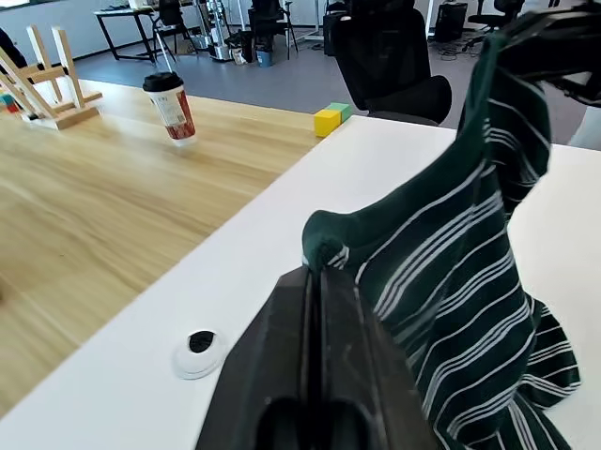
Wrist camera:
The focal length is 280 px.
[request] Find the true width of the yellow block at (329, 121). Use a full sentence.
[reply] A grasp on the yellow block at (329, 121) requires a jaw opening of about 61 millimetres.
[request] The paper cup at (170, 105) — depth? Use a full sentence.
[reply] From the lens, the paper cup at (170, 105) is about 596 millimetres away.
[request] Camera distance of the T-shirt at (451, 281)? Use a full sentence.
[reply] Measured from the camera, the T-shirt at (451, 281) is 135 millimetres away.
